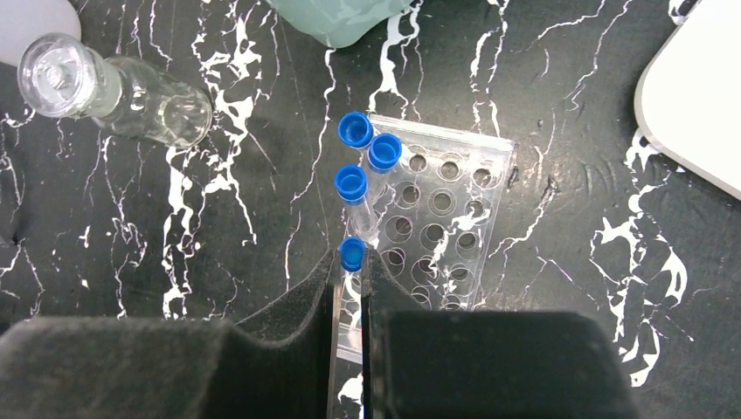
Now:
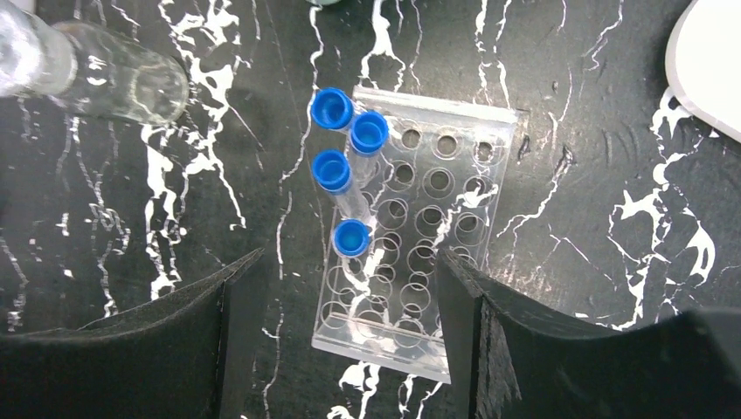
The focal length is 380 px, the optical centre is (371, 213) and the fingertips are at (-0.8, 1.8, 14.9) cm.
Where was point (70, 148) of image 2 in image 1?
[98, 167]
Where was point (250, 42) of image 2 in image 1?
[270, 77]
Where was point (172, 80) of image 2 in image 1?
[198, 108]
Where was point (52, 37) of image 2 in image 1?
[106, 69]
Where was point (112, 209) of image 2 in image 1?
[132, 224]
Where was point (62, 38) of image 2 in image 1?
[113, 70]
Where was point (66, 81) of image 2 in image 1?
[113, 106]
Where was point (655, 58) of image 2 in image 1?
[626, 102]
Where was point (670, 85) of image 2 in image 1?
[640, 127]
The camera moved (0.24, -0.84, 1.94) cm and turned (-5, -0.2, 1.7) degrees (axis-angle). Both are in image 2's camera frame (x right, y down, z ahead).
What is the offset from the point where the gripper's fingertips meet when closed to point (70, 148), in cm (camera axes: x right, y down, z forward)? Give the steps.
Same point in image 1: (98, 167)
Lens distortion: small
Corrected for the turn = (98, 167) rotated by (5, 0.2, -1.7) degrees = (95, 141)
Shift in x = 95 - 70 = 25 px
Pixels from centre = 95 - 371 = -276 px
Depth = (focal length · move right - pixels from centre · move ahead) / shift = (380 · 0.24 - (-276) · 1.94) / 25 = (91.2 - (-535.44)) / 25 = 626.64 / 25 = 25.1 cm
Right of the camera ≈ -20.2 cm
Down from the camera ≈ -4.3 cm
From the fingertips = (right, down, depth) - fingertips = (-20.2, -4.3, 25.1) - (-0.8, 1.8, 14.9) = (-19.4, -6.1, 10.2) cm
Between the fingers? no
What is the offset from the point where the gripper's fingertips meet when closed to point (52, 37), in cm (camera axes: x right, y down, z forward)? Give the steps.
Same point in image 1: (106, 69)
Lens distortion: small
Corrected for the turn = (106, 69) rotated by (5, 0.2, -1.7) degrees = (93, 38)
Shift in x = 93 - 52 = 41 px
Pixels from centre = 93 - 371 = -278 px
Depth = (focal length · move right - pixels from centre · move ahead) / shift = (380 · 0.24 - (-278) · 1.94) / 41 = (91.2 - (-539.32)) / 41 = 630.52 / 41 = 15.4 cm
Right of the camera ≈ -13.1 cm
Down from the camera ≈ -7.2 cm
From the fingertips = (right, down, depth) - fingertips = (-13.1, -7.2, 15.4) - (-0.8, 1.8, 14.9) = (-12.3, -9.0, 0.5) cm
Between the fingers? no
